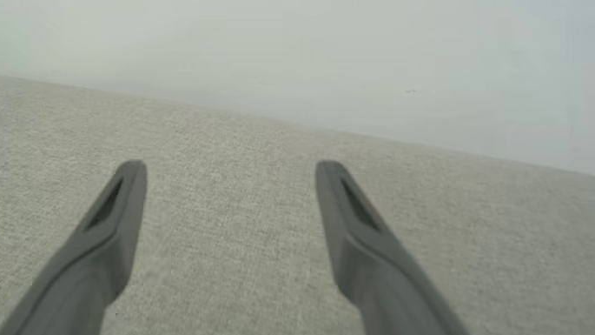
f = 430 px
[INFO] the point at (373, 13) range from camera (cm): 46.0
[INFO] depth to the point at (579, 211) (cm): 27.4
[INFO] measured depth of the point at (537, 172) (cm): 31.7
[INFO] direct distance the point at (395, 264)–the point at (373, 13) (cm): 42.6
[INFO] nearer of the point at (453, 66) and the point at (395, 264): point at (395, 264)
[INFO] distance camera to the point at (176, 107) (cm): 34.0
